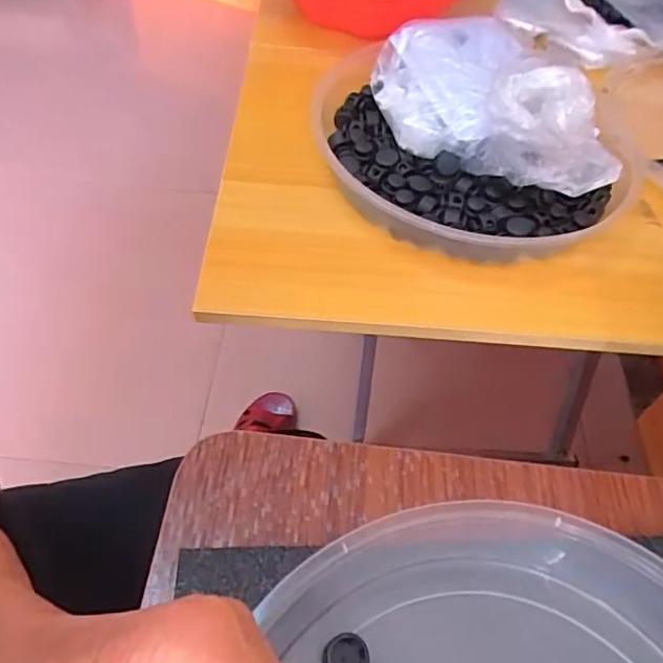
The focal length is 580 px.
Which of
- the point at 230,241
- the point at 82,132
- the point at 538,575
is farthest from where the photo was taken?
the point at 82,132

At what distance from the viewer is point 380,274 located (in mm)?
374

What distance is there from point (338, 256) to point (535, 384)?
55.1 cm

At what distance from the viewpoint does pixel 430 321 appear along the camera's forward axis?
1.158 ft

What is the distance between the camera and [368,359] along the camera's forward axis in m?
0.85

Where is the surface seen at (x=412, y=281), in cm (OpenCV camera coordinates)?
(5.2, -3.3, 37.3)

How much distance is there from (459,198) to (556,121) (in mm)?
85

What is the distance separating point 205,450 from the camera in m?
0.29

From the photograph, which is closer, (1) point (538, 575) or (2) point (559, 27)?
(1) point (538, 575)

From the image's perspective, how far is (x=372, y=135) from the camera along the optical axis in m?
0.43

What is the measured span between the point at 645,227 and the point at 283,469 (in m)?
0.32

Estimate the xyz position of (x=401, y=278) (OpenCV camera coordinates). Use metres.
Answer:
(0.045, -0.035, 0.375)

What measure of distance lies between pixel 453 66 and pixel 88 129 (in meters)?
1.49

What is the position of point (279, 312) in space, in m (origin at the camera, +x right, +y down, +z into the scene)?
(-0.031, -0.012, 0.348)

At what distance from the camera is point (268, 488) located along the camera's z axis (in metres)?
0.28

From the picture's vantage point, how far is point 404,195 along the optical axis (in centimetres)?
39.3

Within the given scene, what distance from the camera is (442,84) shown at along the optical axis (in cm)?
39.7

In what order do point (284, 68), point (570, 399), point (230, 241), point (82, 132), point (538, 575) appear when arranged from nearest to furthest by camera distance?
point (538, 575) → point (230, 241) → point (284, 68) → point (570, 399) → point (82, 132)

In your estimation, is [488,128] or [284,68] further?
[284,68]

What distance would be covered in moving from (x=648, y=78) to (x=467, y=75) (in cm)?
23.2

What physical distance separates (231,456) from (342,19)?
0.43m

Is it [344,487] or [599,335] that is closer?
[344,487]

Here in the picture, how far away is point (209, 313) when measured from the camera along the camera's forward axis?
13.69 inches
